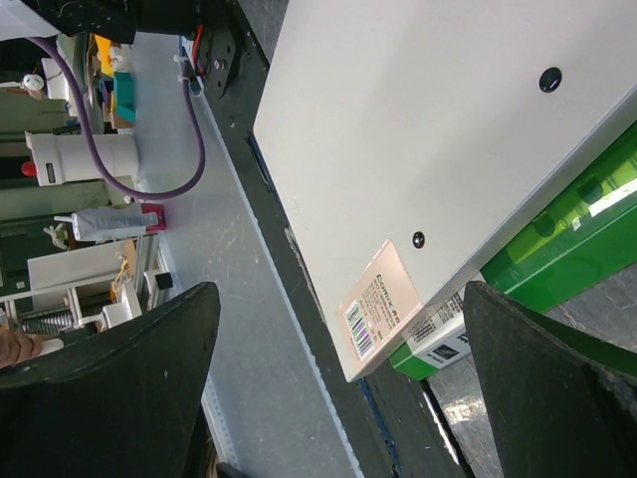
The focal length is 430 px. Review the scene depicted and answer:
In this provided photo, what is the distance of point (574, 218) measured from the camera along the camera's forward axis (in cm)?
15.3

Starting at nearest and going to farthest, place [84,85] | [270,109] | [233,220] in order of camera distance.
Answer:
1. [270,109]
2. [233,220]
3. [84,85]

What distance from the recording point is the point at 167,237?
2.404 feet

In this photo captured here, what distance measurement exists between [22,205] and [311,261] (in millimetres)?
5524

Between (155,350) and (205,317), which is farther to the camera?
(205,317)

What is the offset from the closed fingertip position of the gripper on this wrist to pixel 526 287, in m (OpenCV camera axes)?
(0.079, 0.003, 0.026)

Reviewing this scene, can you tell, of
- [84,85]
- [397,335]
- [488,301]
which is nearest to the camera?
[488,301]

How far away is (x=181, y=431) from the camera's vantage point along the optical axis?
0.116 metres

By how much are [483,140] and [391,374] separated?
179mm

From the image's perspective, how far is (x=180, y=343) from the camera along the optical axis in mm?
115

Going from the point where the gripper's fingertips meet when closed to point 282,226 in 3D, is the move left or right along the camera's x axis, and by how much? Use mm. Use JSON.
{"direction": "left", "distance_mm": 38}

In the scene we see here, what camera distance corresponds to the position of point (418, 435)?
10.66 inches

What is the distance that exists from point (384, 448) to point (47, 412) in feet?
0.915

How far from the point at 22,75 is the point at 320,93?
1.302 meters

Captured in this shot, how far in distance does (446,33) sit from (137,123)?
71.8 cm

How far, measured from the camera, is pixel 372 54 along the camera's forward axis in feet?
0.726

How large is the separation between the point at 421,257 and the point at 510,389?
0.097 meters

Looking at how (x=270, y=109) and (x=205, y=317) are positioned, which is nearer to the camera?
(x=205, y=317)

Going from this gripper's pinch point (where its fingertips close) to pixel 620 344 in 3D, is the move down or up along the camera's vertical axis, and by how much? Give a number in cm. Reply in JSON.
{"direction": "down", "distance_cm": 2.3}

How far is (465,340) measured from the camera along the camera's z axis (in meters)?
0.213

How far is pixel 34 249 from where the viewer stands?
5.102m

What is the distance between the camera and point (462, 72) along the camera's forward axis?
16.9 cm

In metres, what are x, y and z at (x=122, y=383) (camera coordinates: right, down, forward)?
(-0.039, 0.029, 0.087)

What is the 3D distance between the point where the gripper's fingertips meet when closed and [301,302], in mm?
220

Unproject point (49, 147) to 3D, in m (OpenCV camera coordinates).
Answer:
(-0.446, -0.151, 0.739)

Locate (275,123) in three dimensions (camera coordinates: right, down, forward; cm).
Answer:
(-3.4, -9.0, 34.2)

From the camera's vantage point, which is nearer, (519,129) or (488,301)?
(488,301)
